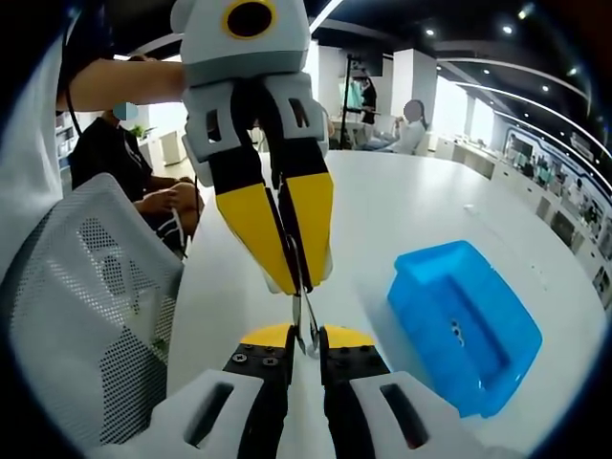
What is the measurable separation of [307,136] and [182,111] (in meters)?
4.57

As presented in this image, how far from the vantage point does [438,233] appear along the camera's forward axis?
0.961ft

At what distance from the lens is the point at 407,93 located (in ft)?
9.69

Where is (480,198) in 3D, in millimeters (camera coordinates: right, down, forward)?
(538, -111, 454)

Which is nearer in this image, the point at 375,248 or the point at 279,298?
the point at 279,298

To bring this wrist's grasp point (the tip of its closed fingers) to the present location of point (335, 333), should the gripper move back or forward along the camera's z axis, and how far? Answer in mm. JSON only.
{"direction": "back", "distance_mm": 32}

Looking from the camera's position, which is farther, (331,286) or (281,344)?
(331,286)

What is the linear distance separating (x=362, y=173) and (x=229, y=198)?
19.12 inches

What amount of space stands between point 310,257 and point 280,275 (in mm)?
13

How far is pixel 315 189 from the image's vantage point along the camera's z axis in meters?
0.08

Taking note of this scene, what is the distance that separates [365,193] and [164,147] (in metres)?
4.09

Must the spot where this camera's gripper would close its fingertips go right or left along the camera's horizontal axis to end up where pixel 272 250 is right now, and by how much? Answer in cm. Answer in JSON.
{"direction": "left", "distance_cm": 1.7}

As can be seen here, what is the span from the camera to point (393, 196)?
396 mm

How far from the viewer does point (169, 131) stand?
2811mm

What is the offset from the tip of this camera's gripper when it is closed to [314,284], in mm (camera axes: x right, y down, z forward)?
(-2, -42, -46)

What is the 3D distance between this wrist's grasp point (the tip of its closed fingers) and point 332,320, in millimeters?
56

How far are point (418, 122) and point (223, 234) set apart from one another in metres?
2.17

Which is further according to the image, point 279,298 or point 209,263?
point 209,263

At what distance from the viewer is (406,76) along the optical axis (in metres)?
2.77

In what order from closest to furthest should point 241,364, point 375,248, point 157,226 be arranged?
point 241,364, point 375,248, point 157,226

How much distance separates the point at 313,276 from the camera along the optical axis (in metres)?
0.08

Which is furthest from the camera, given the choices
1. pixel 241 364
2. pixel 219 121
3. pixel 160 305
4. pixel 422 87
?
pixel 422 87

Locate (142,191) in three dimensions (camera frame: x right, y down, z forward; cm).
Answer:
(-73.1, -18.7, 66.2)

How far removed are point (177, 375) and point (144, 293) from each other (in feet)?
0.35

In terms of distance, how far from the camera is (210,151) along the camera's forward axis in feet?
0.26

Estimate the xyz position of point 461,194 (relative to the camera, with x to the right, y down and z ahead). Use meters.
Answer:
(0.440, -0.113, 0.452)

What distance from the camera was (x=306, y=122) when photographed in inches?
3.74
